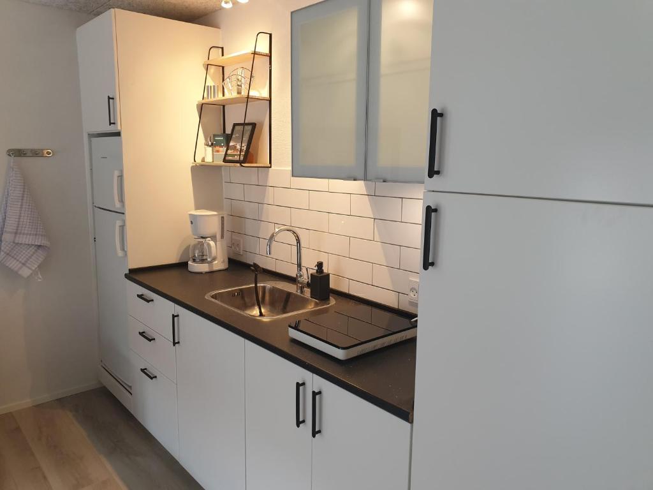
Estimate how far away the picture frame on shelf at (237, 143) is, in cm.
268.9
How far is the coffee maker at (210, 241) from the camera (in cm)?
280.1
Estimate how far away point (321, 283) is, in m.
2.262
